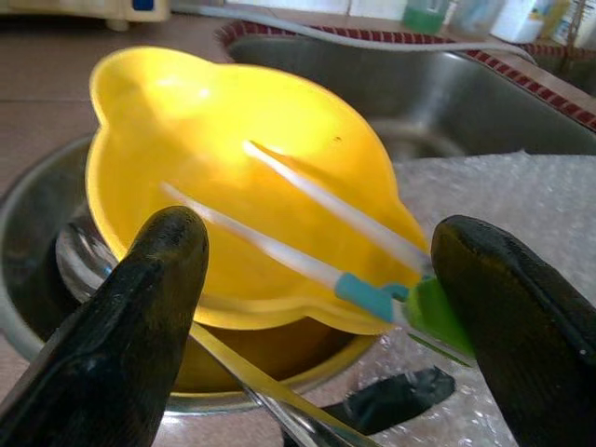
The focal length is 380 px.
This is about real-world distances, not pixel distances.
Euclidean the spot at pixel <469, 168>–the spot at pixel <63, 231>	23.6 cm
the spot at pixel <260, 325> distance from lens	10.6 cm
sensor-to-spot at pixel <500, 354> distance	7.5 cm
